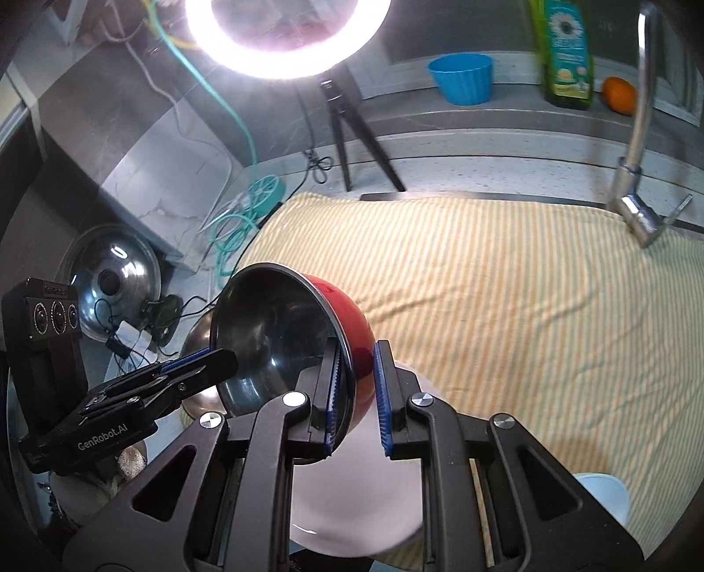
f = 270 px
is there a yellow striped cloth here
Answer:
Yes
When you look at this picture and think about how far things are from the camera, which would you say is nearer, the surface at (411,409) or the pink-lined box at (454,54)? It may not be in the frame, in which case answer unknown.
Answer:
unknown
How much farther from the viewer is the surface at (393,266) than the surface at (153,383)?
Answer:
Just about 0.203 m.
